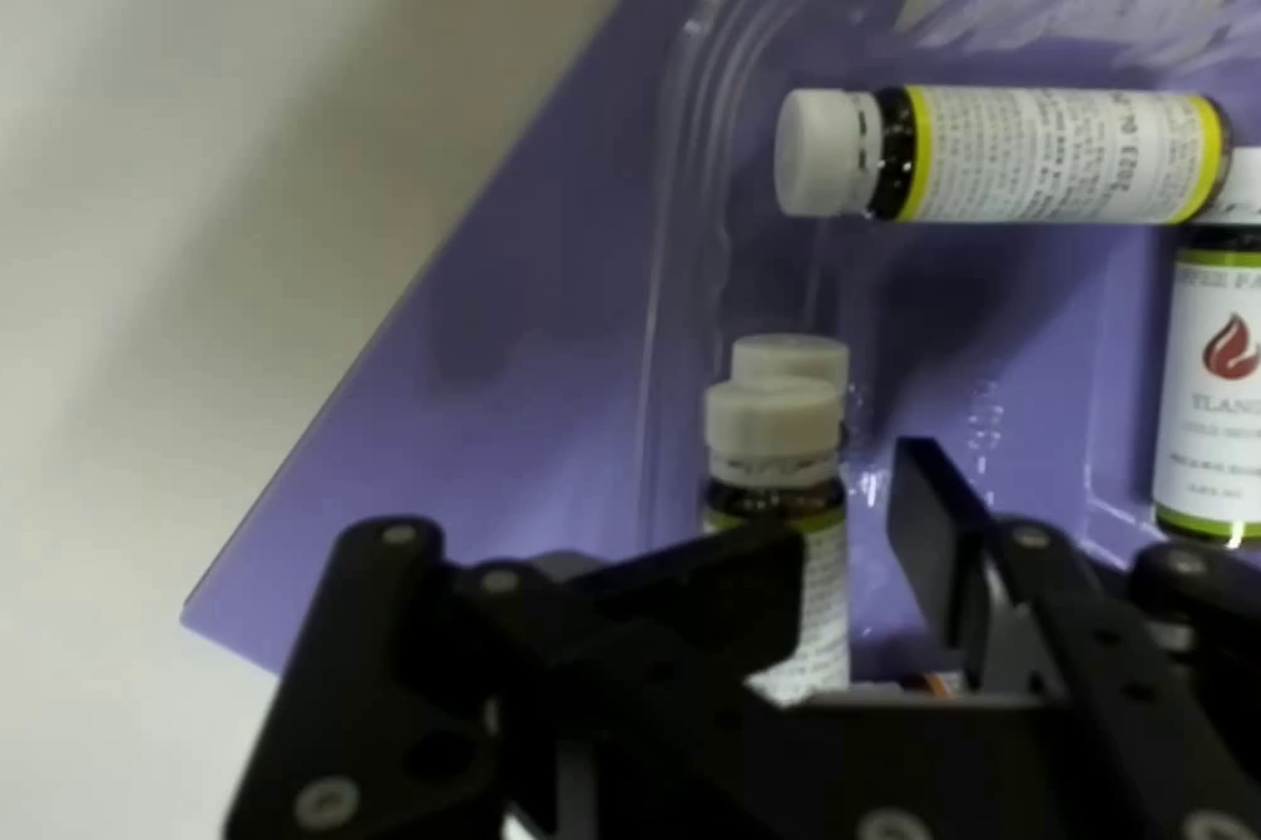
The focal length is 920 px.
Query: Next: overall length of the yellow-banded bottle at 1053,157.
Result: About 0.086m
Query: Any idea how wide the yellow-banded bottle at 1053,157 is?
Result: About 0.024m
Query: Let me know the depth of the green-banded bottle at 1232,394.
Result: About 0.184m
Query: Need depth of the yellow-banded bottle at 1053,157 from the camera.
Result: About 0.164m
